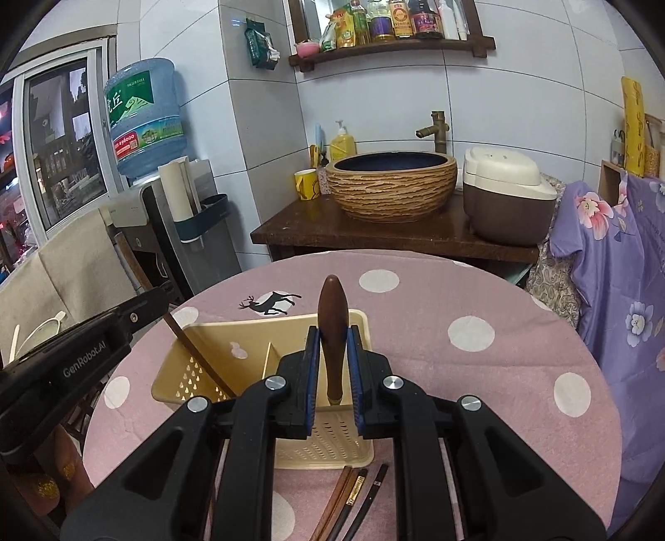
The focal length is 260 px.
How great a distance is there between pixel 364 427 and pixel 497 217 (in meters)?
0.52

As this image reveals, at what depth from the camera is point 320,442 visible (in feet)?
0.48

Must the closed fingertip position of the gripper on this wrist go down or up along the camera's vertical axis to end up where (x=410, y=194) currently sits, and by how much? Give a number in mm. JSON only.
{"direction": "up", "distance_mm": 208}

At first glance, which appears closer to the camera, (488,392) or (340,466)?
(340,466)

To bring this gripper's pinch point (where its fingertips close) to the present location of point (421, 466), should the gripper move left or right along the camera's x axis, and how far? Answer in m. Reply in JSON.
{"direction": "right", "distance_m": 0.019}

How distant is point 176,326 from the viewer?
161mm

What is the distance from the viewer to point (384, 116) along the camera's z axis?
32.21 inches

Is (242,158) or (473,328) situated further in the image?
(242,158)

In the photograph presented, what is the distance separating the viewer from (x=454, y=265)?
44.7 centimetres

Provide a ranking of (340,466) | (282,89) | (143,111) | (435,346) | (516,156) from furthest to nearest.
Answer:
(282,89) → (143,111) → (516,156) → (435,346) → (340,466)

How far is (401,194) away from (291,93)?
66.5 cm

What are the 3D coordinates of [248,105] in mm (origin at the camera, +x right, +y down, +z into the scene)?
(-263, -507, 643)

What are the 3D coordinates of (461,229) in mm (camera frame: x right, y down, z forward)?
(309, -94, 558)

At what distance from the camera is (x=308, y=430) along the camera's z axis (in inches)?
2.51

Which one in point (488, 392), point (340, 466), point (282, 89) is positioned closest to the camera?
point (340, 466)

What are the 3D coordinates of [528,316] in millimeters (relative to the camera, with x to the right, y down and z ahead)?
(299, 72, 303)

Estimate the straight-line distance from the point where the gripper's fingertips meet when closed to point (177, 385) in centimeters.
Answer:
12.5

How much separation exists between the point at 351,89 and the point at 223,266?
0.82 meters

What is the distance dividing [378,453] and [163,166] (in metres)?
0.72

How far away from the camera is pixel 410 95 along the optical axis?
28.93 inches

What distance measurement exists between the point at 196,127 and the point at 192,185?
0.27 meters

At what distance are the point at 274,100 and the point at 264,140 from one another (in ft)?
0.58

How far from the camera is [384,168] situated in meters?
0.83

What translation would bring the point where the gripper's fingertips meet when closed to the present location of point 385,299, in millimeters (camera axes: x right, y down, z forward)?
(83, 13, 272)

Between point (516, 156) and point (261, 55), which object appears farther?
point (261, 55)

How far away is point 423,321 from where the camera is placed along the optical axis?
1.133 feet

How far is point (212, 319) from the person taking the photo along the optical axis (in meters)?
0.42
